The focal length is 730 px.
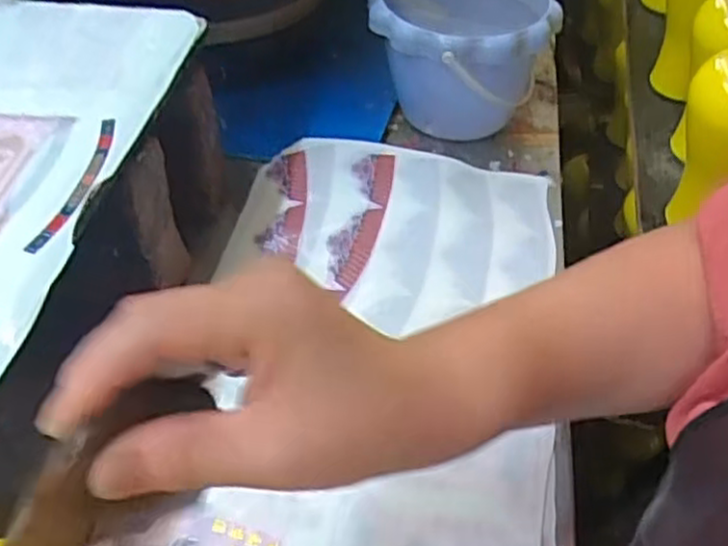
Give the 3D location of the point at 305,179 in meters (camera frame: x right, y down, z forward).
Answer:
(-0.047, -0.078, 0.617)

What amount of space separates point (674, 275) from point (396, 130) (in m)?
0.382

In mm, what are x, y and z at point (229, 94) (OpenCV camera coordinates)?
(-125, -168, 707)

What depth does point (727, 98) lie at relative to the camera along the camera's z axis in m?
0.567

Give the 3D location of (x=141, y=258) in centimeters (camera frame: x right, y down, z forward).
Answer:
(-14.5, -1.0, 50.1)

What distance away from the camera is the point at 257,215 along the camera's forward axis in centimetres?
59.4

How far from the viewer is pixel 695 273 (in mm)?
345

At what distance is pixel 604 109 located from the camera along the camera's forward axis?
1288 millimetres

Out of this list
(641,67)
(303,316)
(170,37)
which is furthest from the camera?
(641,67)

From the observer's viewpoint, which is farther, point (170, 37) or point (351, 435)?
point (170, 37)

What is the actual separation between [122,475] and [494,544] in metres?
0.240

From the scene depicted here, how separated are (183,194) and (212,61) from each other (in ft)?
0.655

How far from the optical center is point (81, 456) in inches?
9.06

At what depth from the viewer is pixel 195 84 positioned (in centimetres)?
52.9

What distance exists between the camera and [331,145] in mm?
638

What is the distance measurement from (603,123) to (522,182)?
2.449 ft

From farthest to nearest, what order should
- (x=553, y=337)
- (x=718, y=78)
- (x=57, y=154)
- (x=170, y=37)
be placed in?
1. (x=718, y=78)
2. (x=170, y=37)
3. (x=57, y=154)
4. (x=553, y=337)

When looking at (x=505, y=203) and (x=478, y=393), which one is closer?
(x=478, y=393)

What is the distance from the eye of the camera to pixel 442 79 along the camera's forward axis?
1.943 feet

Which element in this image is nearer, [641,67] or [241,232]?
[241,232]

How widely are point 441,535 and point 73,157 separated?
0.956ft

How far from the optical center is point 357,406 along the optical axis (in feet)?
0.821

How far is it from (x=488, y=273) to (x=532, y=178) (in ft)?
0.380
